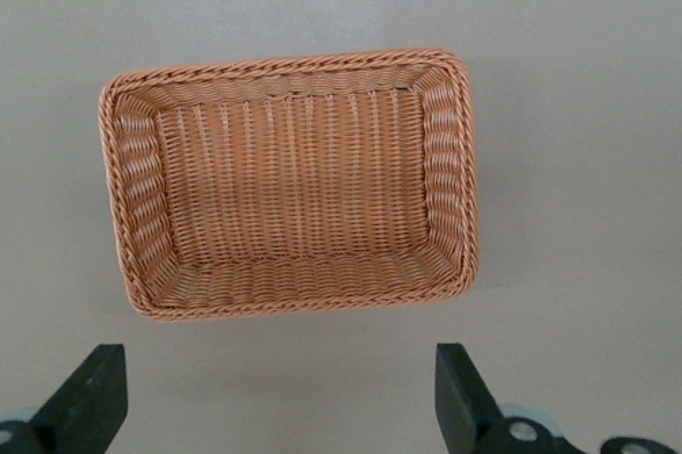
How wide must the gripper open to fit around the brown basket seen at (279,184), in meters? Maybe 0.239 m.
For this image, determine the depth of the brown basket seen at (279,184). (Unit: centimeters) 55.0 cm or so.
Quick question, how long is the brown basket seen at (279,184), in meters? That's around 0.339 m.
